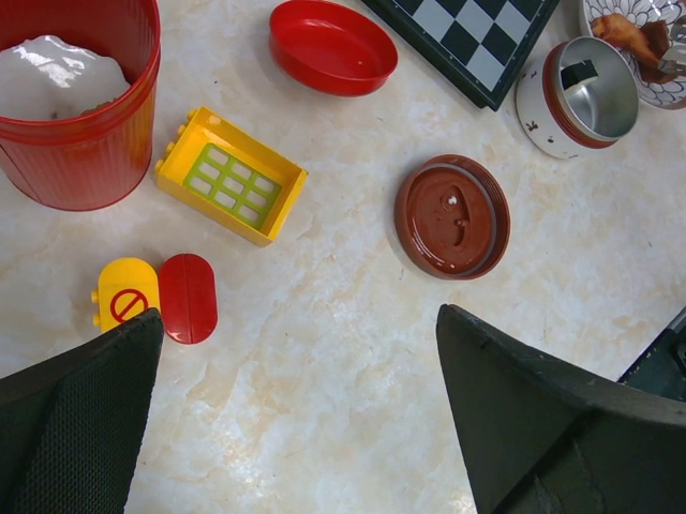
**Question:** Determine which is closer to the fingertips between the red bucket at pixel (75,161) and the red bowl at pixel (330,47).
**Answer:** the red bucket

